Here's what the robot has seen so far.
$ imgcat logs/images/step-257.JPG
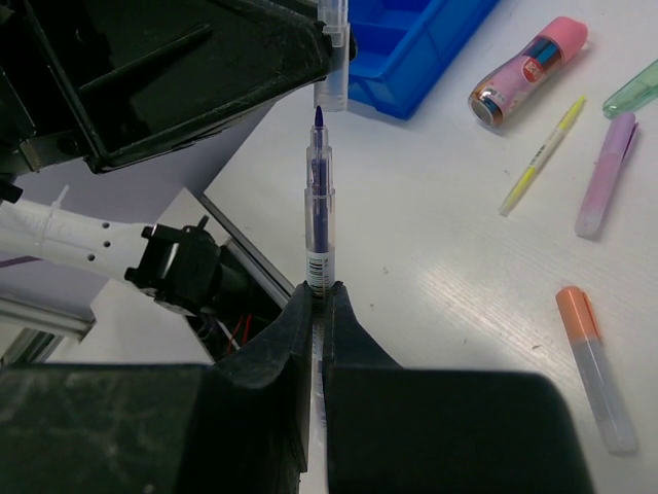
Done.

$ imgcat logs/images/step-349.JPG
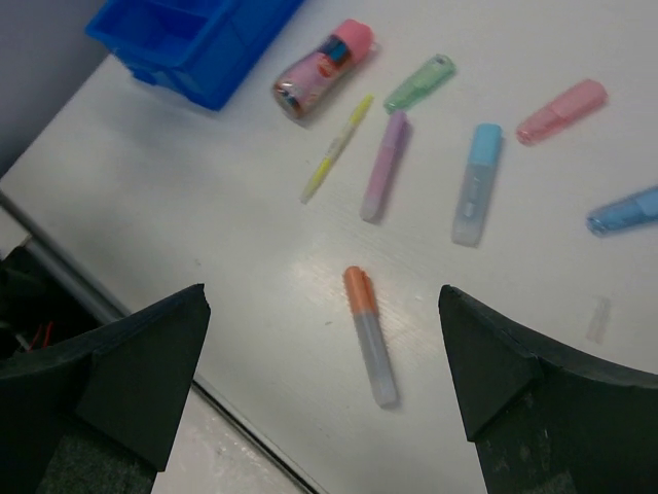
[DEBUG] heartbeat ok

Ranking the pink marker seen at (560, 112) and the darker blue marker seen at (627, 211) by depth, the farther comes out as the pink marker.
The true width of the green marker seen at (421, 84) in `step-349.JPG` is 3 centimeters.
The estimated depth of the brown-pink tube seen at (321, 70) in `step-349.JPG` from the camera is 43 centimeters.
